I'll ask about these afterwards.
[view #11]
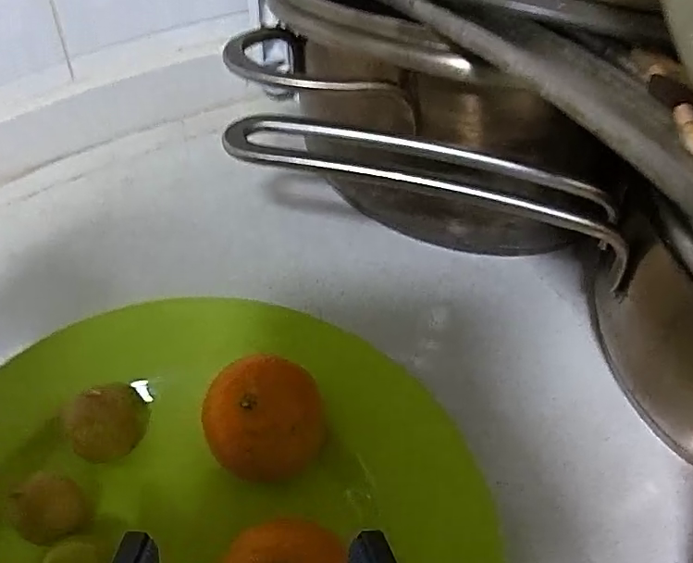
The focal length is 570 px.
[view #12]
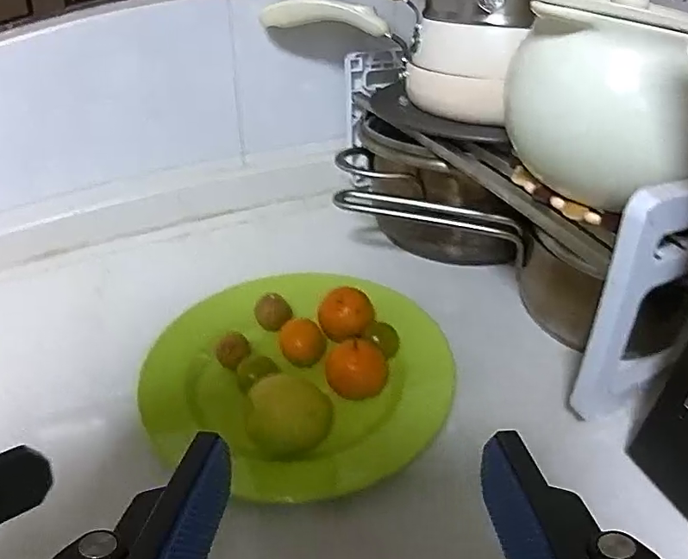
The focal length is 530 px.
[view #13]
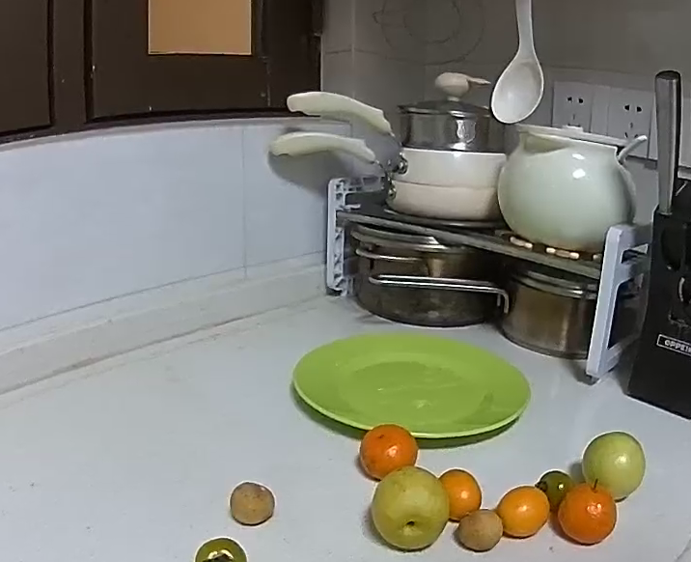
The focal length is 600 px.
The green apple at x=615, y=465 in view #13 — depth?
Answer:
The green apple at x=615, y=465 in view #13 sits about 37.6 centimeters away.
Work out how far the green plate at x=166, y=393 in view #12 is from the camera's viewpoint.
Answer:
Roughly 34.6 centimeters.
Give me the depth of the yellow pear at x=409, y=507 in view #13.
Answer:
Roughly 32.8 centimeters from the viewpoint.
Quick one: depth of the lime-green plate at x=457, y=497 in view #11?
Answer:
The camera is 17.5 centimeters from the lime-green plate at x=457, y=497 in view #11.
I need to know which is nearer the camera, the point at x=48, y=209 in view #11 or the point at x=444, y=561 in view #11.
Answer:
The point at x=444, y=561 in view #11, it seems.
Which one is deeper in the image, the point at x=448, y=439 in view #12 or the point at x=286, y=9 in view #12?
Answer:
The point at x=286, y=9 in view #12 is deeper.
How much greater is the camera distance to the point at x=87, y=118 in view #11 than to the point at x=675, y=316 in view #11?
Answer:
Roughly 14.4 centimeters.
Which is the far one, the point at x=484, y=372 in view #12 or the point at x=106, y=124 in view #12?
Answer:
The point at x=106, y=124 in view #12 is further away.
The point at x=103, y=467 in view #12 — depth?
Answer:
That's 30.9 centimeters.
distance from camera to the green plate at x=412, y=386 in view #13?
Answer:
About 56.5 centimeters.
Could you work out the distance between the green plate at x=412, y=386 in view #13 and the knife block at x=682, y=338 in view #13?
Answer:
I get 28.0 centimeters.
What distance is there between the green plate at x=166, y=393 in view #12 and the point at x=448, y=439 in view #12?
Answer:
19.2 centimeters or so.
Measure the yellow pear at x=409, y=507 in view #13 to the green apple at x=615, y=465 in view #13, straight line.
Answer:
Close to 16.3 centimeters.
